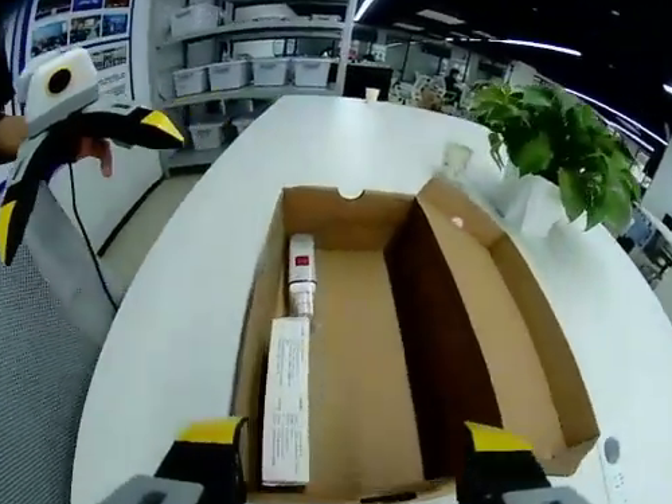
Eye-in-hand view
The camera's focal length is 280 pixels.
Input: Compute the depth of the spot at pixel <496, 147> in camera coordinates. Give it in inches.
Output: roughly 21.3 in
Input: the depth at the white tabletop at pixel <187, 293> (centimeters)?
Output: roughly 29.1 cm
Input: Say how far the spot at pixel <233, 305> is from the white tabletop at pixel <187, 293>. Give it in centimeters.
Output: roughly 6.2 cm
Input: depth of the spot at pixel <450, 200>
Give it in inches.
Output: roughly 12.9 in
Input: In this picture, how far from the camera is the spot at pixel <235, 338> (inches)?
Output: roughly 10.0 in
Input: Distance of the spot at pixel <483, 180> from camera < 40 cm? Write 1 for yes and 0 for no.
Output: 0
